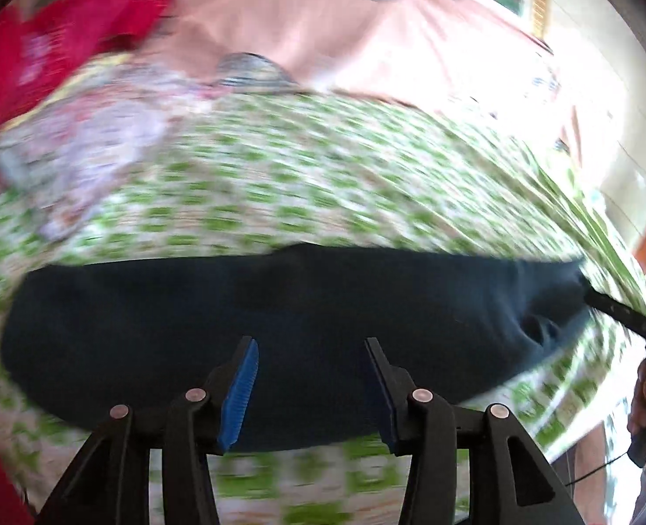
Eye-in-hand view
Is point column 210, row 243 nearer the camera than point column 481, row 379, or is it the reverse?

point column 481, row 379

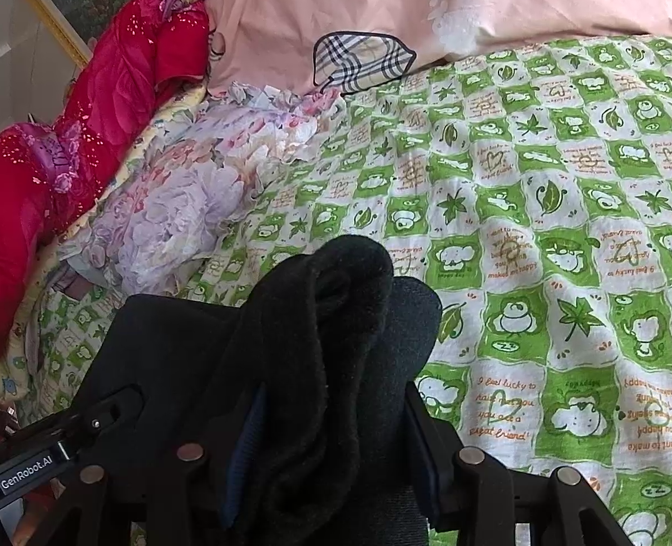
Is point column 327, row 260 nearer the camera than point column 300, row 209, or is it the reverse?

point column 327, row 260

